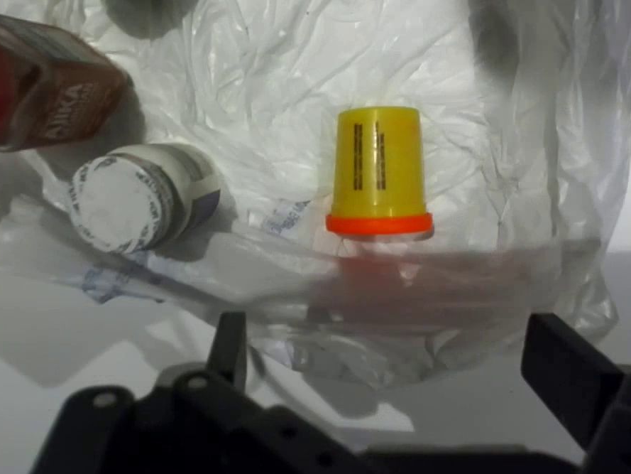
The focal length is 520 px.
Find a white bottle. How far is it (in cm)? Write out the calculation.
Pixel: (146, 189)
Endpoints: (121, 147), (165, 244)
Span in the image = sqrt((165 - 121)^2 + (244 - 147)^2) = 107 px
Physical span ≈ 4.2 cm
Distance from the camera = focal length * physical span / span in the image = 520 * 4.2 / 107 = 20.4 cm
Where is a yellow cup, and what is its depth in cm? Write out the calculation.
Pixel: (380, 196)
Endpoints: (375, 107), (379, 235)
Span in the image = sqrt((379 - 375)^2 + (235 - 107)^2) = 128 px
Physical span ≈ 5.6 cm
Distance from the camera = focal length * physical span / span in the image = 520 * 5.6 / 128 = 22.8 cm
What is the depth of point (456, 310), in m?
0.25
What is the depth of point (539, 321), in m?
0.15
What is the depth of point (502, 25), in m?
0.24
